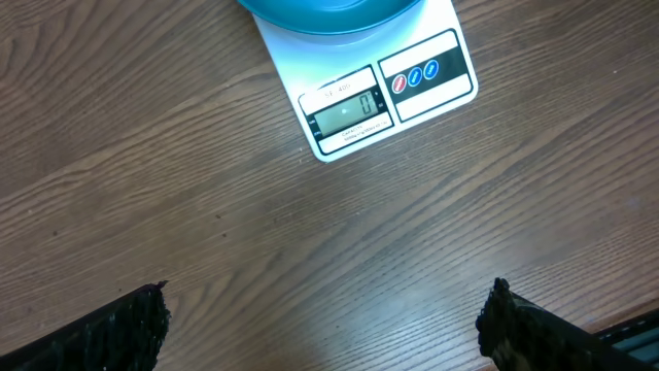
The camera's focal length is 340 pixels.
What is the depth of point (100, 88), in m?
0.307
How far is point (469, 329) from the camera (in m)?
0.327
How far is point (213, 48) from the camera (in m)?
0.300
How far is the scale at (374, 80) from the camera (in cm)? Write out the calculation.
Real span ≈ 15.2 cm
Opposite edges: (287, 91), (457, 18)
Span in the image = √((457 - 287)² + (91 - 18)²) = 185 px
Distance = focal length × real span / span in the image = 340 × 15.2 / 185 = 27.9 cm
